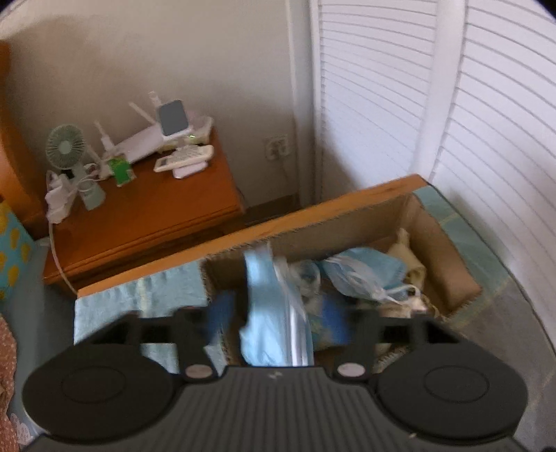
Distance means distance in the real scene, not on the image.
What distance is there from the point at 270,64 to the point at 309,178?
18.37 inches

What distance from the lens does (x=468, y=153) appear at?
27.5 cm

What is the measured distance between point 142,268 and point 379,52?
1.858ft

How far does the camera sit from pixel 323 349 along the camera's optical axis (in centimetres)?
21.4

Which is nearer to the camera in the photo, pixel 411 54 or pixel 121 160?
pixel 411 54

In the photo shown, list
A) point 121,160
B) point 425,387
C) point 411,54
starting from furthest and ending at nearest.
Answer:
point 121,160
point 411,54
point 425,387

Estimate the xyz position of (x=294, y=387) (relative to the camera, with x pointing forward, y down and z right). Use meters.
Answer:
(0.054, 0.037, 0.005)

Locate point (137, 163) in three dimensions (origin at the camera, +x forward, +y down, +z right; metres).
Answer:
(0.591, -0.183, -0.359)

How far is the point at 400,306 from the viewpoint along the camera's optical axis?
0.202 metres

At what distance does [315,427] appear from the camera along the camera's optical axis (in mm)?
41

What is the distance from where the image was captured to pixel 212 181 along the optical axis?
504 mm

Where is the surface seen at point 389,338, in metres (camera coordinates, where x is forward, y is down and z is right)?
(0.084, 0.039, 0.043)

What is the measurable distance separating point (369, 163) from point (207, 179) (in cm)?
39.4

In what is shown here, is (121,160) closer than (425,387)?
No

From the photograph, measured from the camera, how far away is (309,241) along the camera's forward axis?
248 mm

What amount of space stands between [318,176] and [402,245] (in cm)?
73.8

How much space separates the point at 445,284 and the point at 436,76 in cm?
28.3

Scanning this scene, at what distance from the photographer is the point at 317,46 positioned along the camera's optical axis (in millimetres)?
584

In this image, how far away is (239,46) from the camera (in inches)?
22.78

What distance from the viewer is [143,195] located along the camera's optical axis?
50.2cm

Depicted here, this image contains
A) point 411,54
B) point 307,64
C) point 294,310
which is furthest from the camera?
point 307,64

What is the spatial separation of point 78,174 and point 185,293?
0.438 metres

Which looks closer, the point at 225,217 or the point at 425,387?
the point at 425,387
